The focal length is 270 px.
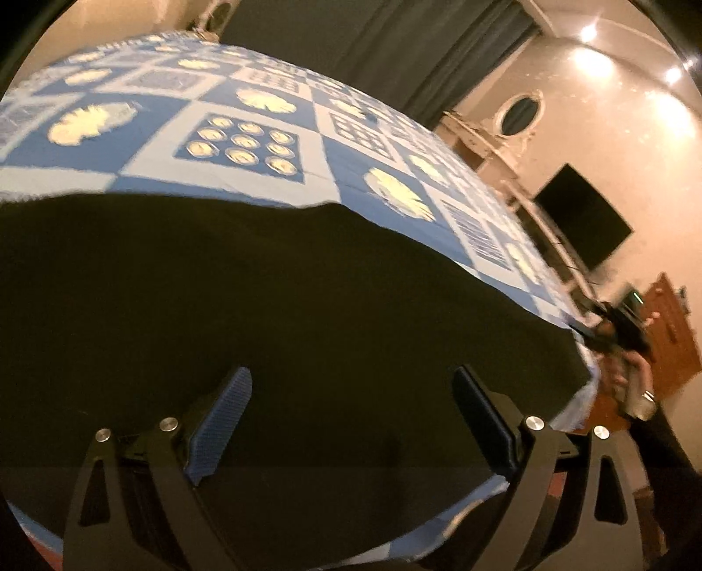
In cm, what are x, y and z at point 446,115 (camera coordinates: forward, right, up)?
(250.4, 111.7, 209.7)

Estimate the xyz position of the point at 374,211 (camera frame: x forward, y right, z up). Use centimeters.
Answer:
(30.7, 2.8, 9.8)

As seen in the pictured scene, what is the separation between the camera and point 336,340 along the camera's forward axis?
0.522 ft

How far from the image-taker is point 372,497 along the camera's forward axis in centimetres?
10.8

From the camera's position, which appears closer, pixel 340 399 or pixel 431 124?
pixel 340 399

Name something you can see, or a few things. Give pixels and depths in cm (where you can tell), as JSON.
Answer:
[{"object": "blue-and-white patchwork bedspread", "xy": [246, 145], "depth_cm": 26.4}, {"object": "dark flat screen", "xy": [579, 220]}, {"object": "oval mirror", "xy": [520, 114]}, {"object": "dark curtain", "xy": [373, 48]}, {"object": "wooden cabinet", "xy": [671, 334]}, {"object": "dark pants", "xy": [263, 299], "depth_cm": 14.8}]

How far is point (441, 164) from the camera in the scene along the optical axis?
78.5 centimetres

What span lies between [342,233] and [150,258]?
5.77 inches

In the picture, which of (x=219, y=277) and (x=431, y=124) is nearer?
(x=219, y=277)

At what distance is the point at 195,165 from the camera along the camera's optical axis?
20.0 centimetres

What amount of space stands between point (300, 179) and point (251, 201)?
0.08m

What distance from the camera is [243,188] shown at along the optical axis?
0.700ft

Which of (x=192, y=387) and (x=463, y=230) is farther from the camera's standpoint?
(x=463, y=230)

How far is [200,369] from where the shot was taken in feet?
0.35

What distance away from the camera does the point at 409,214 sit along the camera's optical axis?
0.35m

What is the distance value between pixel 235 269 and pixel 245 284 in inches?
0.46

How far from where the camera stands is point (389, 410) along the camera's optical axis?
0.487 feet

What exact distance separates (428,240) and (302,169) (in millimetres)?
182
